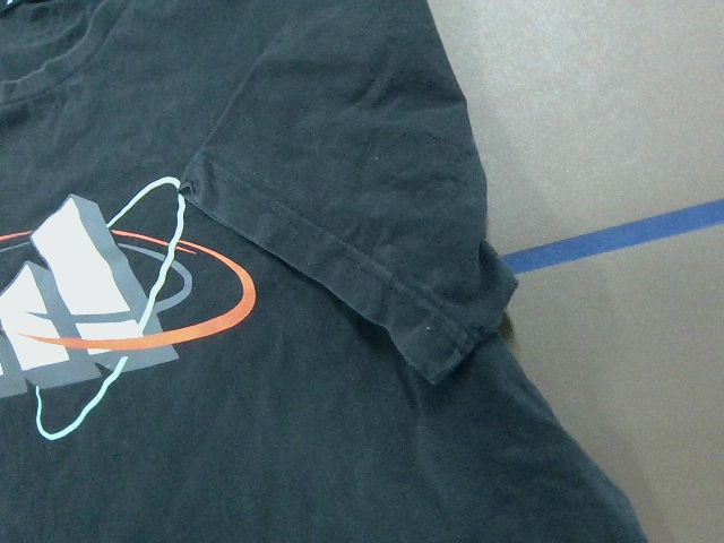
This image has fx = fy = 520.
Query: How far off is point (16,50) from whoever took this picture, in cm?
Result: Roughly 35.1cm.
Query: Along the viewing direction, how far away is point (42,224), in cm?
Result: 32.4cm or so.
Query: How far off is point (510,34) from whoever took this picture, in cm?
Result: The depth is 25.5cm.
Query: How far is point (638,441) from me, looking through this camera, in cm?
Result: Depth: 21.2cm.
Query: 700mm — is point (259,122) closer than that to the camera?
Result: yes
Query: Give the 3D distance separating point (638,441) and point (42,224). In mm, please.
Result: Best guess: 346mm.
